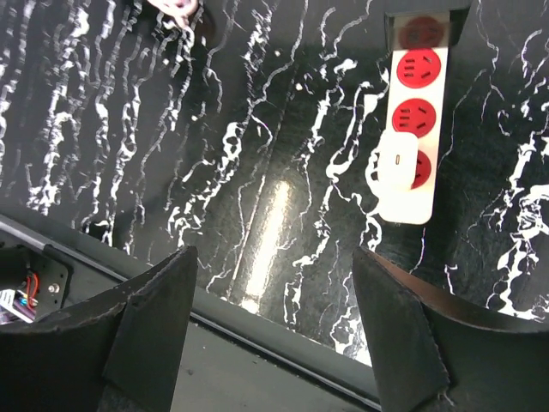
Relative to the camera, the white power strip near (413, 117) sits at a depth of 11.6 in.
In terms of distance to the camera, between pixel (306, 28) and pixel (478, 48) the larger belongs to pixel (306, 28).
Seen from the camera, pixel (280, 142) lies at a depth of 14.7 in.
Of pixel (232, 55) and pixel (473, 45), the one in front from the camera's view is pixel (473, 45).
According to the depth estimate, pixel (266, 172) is 14.9 in from the camera.
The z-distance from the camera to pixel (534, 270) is 11.3 in.
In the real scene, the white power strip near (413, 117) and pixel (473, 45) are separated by 3.7 in, point to point.
